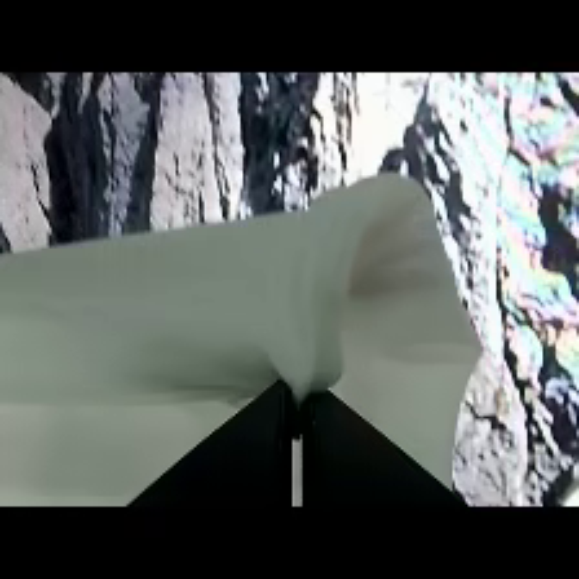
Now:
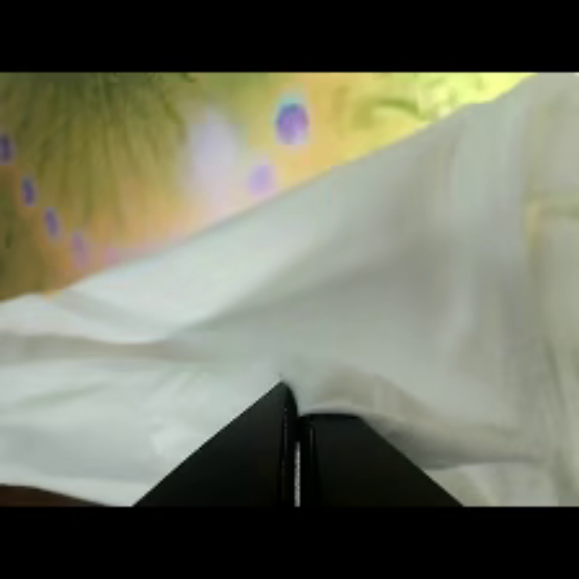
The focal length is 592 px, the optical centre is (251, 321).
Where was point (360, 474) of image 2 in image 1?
on the gripper
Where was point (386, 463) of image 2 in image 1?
on the gripper
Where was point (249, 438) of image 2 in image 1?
on the gripper
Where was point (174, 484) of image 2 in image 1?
on the gripper
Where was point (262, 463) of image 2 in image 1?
on the gripper
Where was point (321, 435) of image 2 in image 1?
on the gripper
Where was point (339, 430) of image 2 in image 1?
on the gripper
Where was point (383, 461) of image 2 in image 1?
on the gripper
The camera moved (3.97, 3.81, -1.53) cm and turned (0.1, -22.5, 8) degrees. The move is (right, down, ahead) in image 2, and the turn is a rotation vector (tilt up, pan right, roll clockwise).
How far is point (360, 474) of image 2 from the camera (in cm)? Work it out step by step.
Same point in image 1: it moves with the camera, so can't triangulate
Estimated depth ≈ 11.6 cm
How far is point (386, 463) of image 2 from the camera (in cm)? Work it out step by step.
Same point in image 1: it moves with the camera, so can't triangulate
Estimated depth ≈ 12.0 cm
